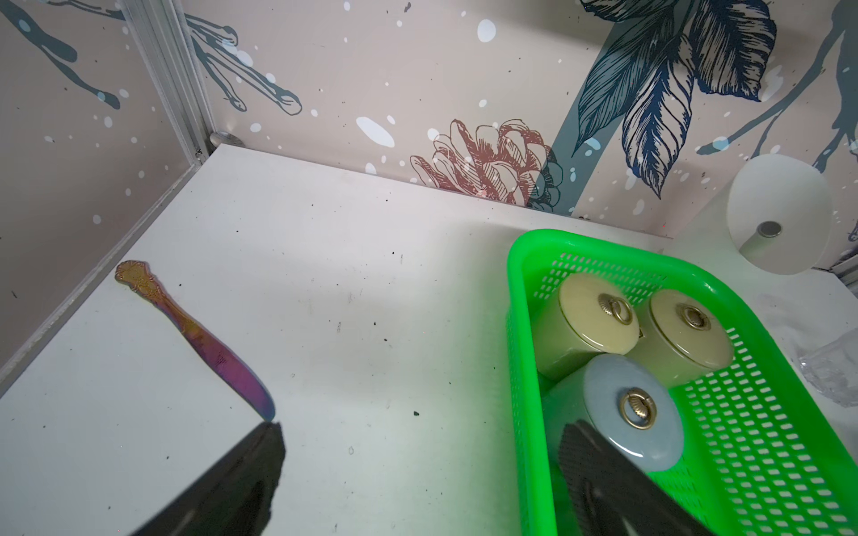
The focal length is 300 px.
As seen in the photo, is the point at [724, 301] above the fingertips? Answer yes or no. Yes.
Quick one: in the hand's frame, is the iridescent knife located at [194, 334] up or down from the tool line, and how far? Down by 9.9 cm.
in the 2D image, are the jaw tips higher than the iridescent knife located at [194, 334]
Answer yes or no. No.
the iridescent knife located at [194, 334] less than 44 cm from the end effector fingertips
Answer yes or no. Yes.
